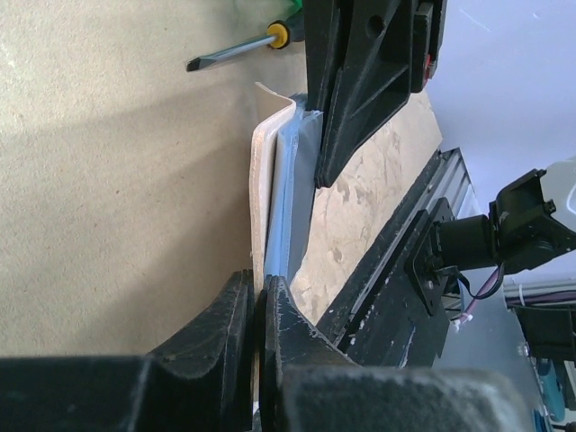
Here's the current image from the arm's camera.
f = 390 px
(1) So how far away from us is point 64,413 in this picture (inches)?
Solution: The camera is 1.2 inches from point 64,413.
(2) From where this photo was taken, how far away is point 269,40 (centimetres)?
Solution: 29.5 centimetres.
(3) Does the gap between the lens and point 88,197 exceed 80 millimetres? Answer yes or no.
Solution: Yes
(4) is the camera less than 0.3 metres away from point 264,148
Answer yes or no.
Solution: Yes
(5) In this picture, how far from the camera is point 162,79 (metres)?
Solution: Depth: 0.216 metres.
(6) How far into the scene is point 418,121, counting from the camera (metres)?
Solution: Somewhere near 0.580 metres.
